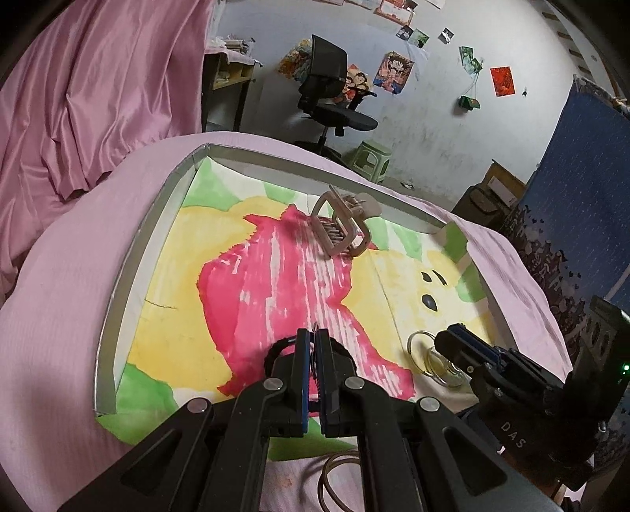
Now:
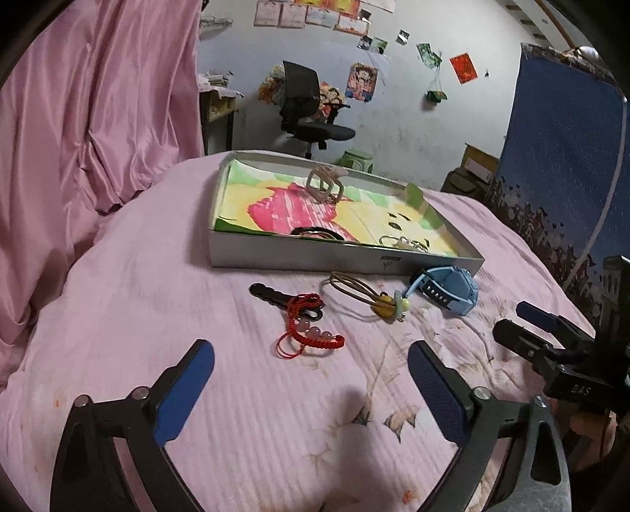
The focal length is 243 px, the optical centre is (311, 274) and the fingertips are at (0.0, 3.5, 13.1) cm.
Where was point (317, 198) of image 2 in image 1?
[325, 247]
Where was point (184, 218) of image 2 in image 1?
[96, 289]
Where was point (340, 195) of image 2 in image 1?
[363, 245]
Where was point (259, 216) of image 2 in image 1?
[215, 298]
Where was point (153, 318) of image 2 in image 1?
out of view
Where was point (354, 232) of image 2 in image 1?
[375, 330]
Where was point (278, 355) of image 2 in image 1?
out of view
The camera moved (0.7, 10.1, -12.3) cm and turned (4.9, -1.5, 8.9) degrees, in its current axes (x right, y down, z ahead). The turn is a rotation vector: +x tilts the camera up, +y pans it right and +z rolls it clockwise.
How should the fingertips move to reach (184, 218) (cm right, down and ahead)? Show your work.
Match in image 1: (96, 289)
Lens distortion: too large to triangulate
Estimated depth: about 23.3 cm
Right of the camera: about -13.7 cm
Down from the camera: about -6.1 cm
From the fingertips = (right, down, depth) - fingertips = (-13.7, -6.1, 23.3) - (0.0, 3.5, 13.1) = (-13.7, -9.6, 10.2) cm
Would closing now pinch that exact spot? no
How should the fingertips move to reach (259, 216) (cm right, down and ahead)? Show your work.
Match in image 1: (215, 298)
Lens distortion: small
Without the rotation = (215, 298) rotated by (-4.9, 1.5, -8.9) degrees = (227, 333)
Parallax in y = 333 - 216 = 117 px
Pixels from centre = 333 - 274 = 59 px
Depth = (focal length * move down - pixels from centre * move ahead) / parallax = (243 * 10.1 - 59 * (-12.3)) / 117 = (2454.3 - (-725.7)) / 117 = 3180 / 117 = 27.2 cm
Right of the camera: about -6.1 cm
Down from the camera: about -6.7 cm
From the fingertips = (right, down, depth) - fingertips = (-6.1, -6.7, 27.2) - (0.0, 3.5, 13.1) = (-6.1, -10.2, 14.1) cm
Would closing now pinch that exact spot? no
